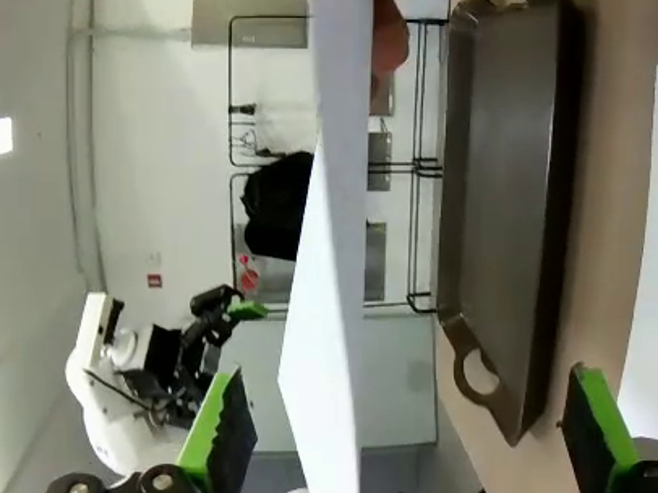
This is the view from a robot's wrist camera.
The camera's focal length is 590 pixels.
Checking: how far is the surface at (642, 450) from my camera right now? 95 mm.
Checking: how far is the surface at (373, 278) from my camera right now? 4615 mm.
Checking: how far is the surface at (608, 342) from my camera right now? 360 mm.
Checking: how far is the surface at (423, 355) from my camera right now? 4698 mm.
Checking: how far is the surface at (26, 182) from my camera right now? 3269 mm.
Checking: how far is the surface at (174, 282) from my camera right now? 4559 mm.
